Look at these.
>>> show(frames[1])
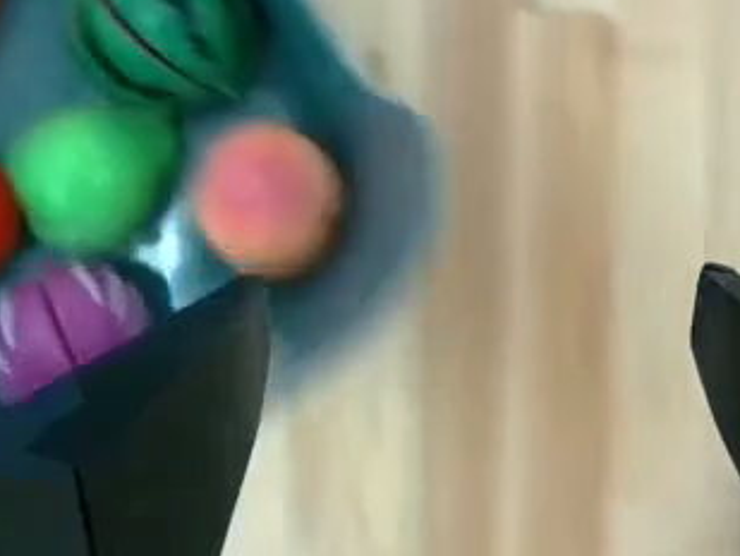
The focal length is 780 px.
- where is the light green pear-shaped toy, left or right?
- Left.
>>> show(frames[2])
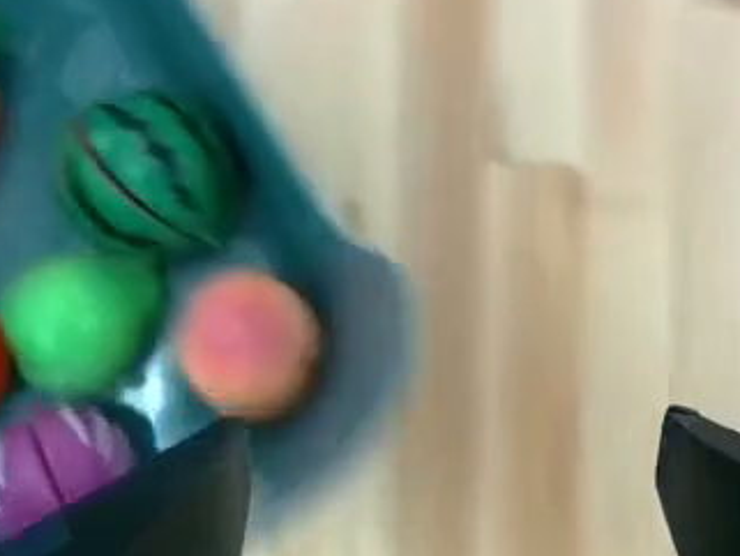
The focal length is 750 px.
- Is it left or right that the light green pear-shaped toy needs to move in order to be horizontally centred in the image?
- Right.
